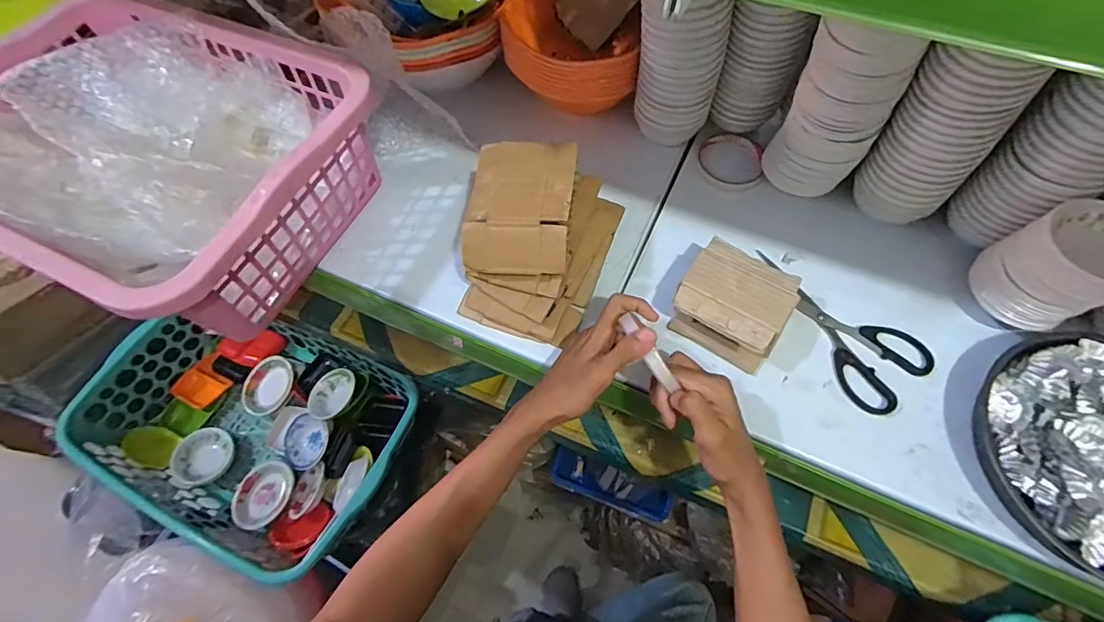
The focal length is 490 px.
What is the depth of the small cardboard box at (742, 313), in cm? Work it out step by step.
Opposite edges: (683, 275), (782, 330)
Physical size ≈ 11.3 cm
Size in pixels = √((782 − 683)² + (330 − 275)²) = 113 px
Depth = focal length × physical size / size in pixels = 490 × 11.3 / 113 = 49.0 cm
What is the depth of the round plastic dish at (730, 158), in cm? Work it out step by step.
Opposite edges: (698, 160), (761, 160)
Physical size ≈ 7.8 cm
Size in pixels = 761 − 698 = 63 px
Depth = focal length × physical size / size in pixels = 490 × 7.8 / 63 = 60.7 cm
